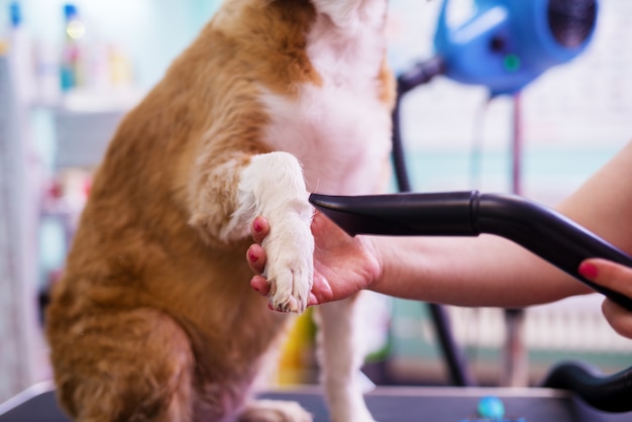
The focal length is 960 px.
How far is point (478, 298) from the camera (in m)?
1.342
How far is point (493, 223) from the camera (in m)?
1.035
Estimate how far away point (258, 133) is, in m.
1.294
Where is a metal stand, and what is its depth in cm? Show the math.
Pixel: (516, 316)
Edge pixels: (514, 385), (516, 94)
Apparent size = √((516 − 514)² + (385 − 94)²) = 291 px
True size ≈ 58.0 cm
Depth = focal length × true size / apparent size = 960 × 58.0 / 291 = 191.3 cm
